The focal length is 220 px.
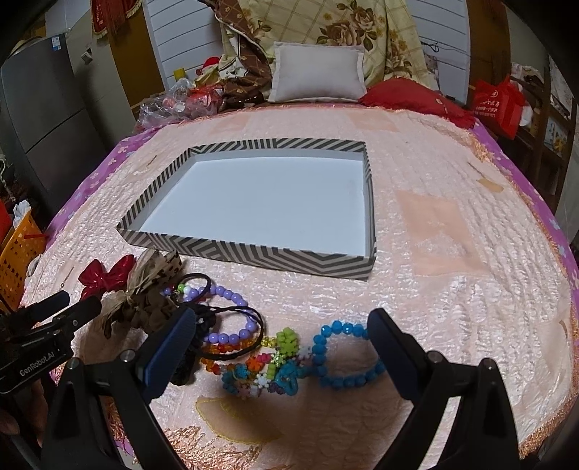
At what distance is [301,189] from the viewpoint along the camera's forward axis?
0.957 ft

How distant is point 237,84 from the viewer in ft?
2.490

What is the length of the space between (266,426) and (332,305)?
11.8 centimetres

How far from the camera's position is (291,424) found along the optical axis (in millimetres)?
126

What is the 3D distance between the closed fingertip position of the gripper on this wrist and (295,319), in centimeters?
6.1

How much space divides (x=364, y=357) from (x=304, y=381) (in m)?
0.051

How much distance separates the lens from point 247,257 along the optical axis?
0.695 ft

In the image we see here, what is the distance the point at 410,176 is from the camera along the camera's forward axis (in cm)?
29.1

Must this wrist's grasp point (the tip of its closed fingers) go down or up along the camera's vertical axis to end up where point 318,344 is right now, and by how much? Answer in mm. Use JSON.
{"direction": "down", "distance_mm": 39}

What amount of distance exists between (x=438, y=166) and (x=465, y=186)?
6.4cm

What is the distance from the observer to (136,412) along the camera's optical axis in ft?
0.129

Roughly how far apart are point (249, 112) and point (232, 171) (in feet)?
1.266

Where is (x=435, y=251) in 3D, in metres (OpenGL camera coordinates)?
(0.173, -0.005, -0.201)

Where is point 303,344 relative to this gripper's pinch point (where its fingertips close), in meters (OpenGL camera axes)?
(0.018, -0.043, -0.039)

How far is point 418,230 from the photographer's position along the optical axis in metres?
0.224

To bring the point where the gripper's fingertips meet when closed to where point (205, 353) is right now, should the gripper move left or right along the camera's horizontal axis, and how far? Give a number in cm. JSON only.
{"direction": "left", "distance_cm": 5.9}

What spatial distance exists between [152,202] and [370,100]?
724 millimetres

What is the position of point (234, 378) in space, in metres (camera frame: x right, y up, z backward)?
(-0.035, -0.101, -0.147)

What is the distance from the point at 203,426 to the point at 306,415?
3.32 inches

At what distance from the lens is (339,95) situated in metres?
0.707

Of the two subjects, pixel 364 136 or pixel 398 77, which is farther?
pixel 398 77

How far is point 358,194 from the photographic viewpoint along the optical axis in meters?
0.271

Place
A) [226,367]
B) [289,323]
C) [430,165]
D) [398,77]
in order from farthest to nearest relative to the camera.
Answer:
[398,77] → [430,165] → [289,323] → [226,367]

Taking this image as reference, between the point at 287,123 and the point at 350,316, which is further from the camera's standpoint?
the point at 287,123

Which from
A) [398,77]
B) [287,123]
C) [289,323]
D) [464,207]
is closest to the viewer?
[289,323]

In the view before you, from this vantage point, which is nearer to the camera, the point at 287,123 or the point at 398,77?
the point at 287,123

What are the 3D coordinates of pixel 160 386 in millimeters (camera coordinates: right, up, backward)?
(-47, -55, -65)
